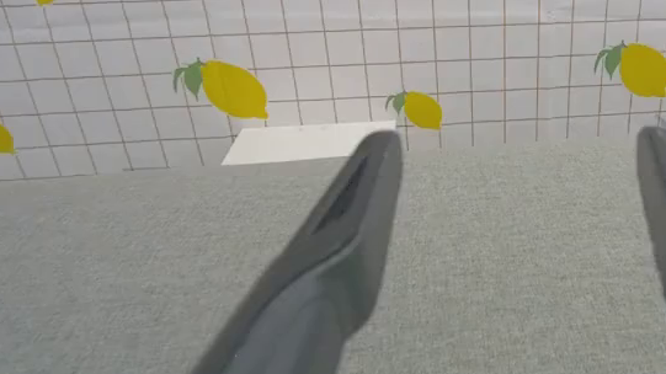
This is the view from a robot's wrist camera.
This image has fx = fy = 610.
| viewer distance to the surface at (102, 299) | 30.0 cm |
| farther object (the surface at (349, 39) | the surface at (323, 320)) | the surface at (349, 39) |
| the surface at (458, 25) depth estimate | 80.1 cm |
